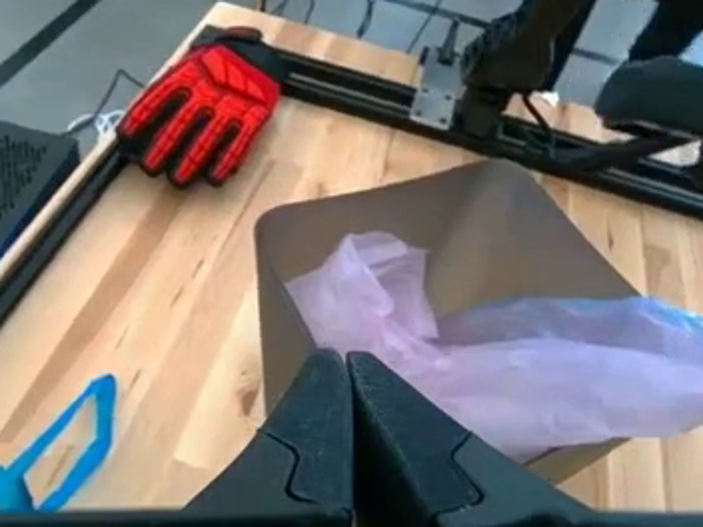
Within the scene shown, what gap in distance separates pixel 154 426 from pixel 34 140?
66.6 cm

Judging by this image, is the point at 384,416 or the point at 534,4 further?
the point at 534,4

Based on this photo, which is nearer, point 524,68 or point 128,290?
point 128,290

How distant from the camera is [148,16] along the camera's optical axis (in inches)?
95.14

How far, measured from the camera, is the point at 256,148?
30.04 inches

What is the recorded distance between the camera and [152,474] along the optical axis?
483 mm

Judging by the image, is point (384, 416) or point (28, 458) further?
point (28, 458)

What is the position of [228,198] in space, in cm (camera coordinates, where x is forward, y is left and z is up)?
(69.9, 13.5, 7.1)

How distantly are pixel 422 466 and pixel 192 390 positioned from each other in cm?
50.0

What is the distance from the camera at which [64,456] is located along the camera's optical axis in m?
0.476

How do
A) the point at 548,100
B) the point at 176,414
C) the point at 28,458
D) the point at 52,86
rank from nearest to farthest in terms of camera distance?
the point at 28,458 < the point at 176,414 < the point at 548,100 < the point at 52,86

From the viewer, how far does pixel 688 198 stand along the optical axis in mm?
839

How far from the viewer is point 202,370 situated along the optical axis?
552 millimetres

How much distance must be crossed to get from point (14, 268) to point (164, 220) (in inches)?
6.07

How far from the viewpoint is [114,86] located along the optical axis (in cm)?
205.4

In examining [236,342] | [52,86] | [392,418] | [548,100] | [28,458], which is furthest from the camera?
[52,86]

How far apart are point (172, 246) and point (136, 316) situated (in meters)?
0.092

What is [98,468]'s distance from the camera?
477 millimetres

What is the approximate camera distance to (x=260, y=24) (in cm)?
94.8

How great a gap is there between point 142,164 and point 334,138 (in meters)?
0.258

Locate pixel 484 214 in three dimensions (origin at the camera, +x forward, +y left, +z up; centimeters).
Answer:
(41.8, -8.3, 3.1)

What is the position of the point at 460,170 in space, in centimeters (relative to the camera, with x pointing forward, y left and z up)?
(41.3, -6.7, 5.8)

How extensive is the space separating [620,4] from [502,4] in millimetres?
593
